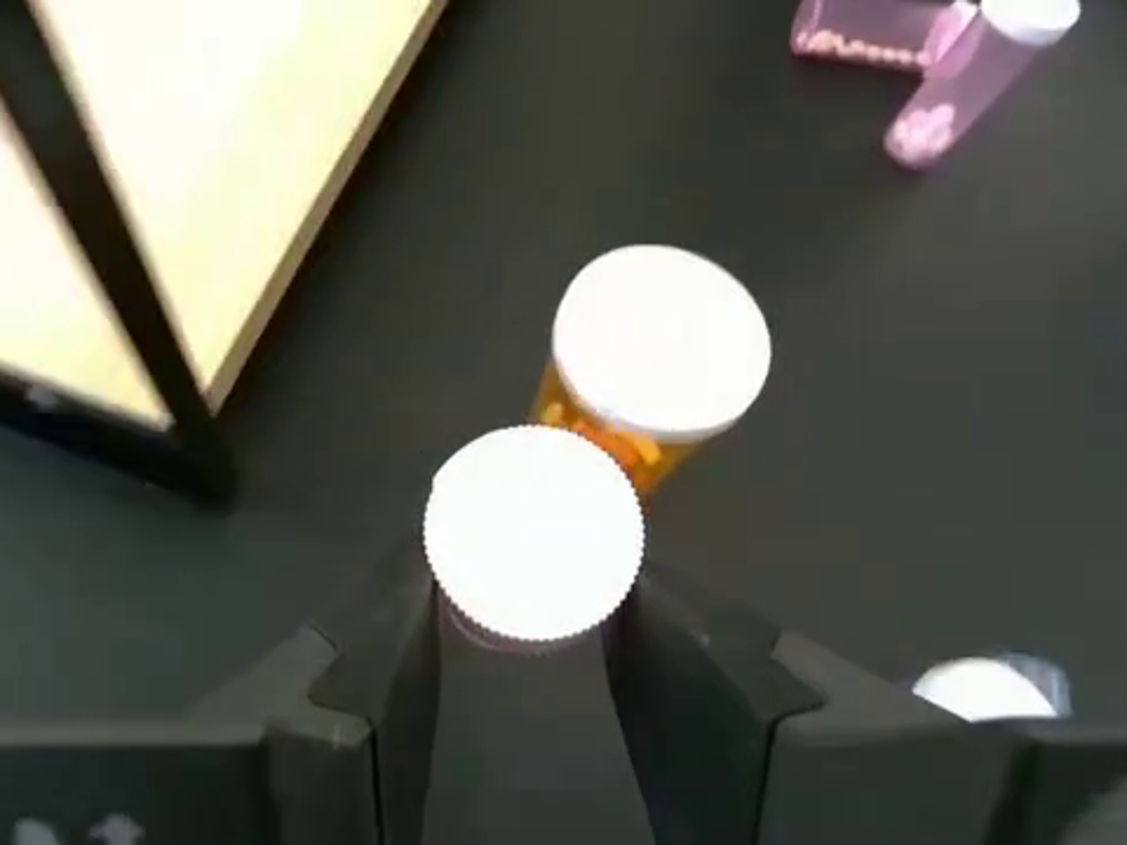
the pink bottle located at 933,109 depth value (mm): 265
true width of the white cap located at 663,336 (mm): 45
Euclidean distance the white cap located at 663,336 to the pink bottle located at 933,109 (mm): 189
